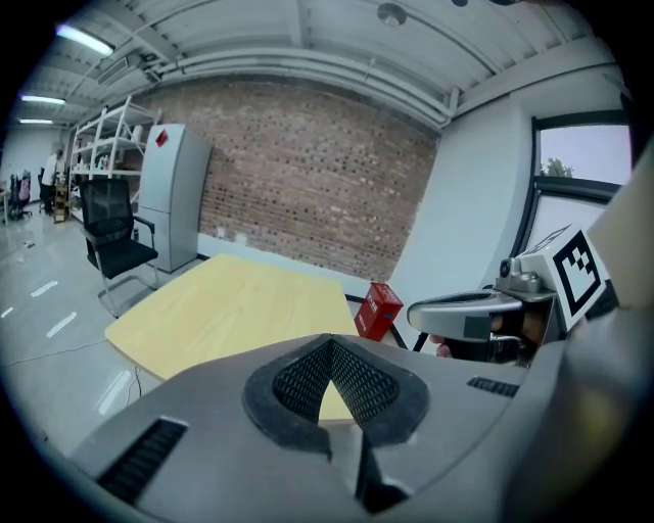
<question>The surface at [442, 331] and the surface at [233, 198]: how much farther off is the second one?</question>
<answer>4.6 ft</answer>
